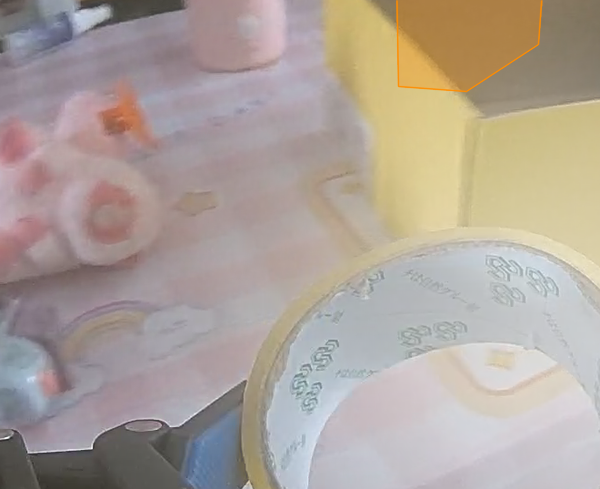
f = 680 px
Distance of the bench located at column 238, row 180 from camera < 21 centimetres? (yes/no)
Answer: No
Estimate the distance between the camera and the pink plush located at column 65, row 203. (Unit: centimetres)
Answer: 33.1 centimetres
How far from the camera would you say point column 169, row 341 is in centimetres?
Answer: 32.7 centimetres
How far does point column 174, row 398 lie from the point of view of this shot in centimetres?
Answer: 29.9 centimetres
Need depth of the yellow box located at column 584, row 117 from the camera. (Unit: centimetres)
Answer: 25.0 centimetres
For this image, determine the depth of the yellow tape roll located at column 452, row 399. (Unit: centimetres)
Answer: 28.6 centimetres
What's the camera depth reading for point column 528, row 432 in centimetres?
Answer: 26.8 centimetres
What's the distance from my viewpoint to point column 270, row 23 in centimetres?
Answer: 54.9 centimetres
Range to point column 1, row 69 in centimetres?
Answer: 61.8 centimetres
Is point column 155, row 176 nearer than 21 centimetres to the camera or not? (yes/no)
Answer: No
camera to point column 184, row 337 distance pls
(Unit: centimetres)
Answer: 32.9 centimetres
